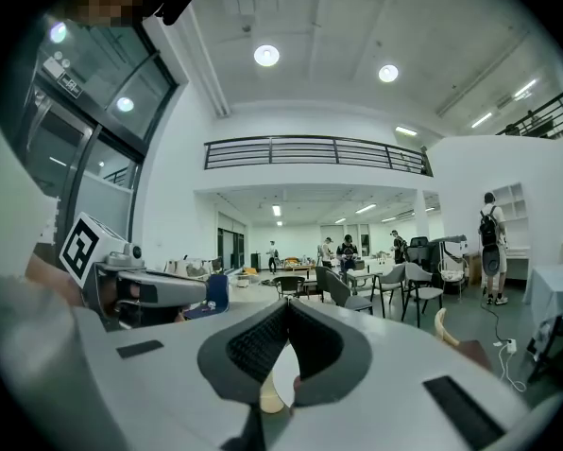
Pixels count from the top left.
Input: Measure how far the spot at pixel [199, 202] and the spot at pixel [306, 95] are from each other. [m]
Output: 4.124 m or so.
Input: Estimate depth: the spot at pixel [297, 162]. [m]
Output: Its depth is about 3.153 m.
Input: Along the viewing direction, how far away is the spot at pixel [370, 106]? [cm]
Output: 325.9 cm, roughly.
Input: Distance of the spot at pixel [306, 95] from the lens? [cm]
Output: The camera is 319.2 cm from the spot at pixel [306, 95].
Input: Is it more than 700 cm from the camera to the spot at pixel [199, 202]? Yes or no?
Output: no
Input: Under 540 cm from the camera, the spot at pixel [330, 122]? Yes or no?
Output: yes
